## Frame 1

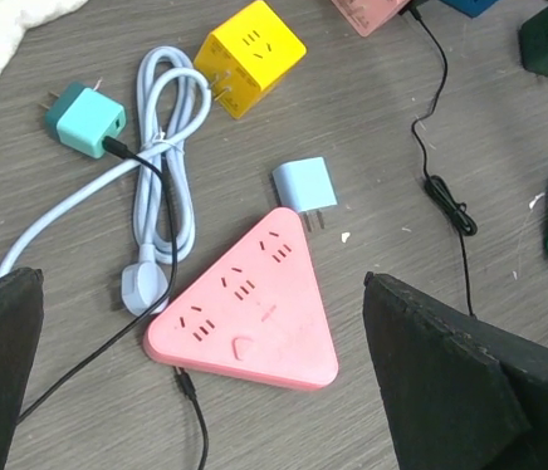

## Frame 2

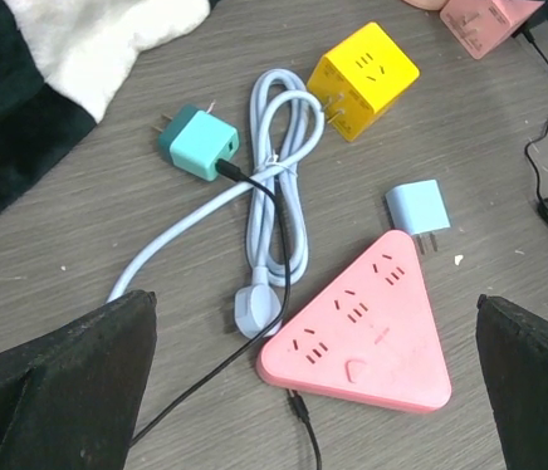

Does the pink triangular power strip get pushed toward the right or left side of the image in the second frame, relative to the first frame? right
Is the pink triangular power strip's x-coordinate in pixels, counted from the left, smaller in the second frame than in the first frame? no
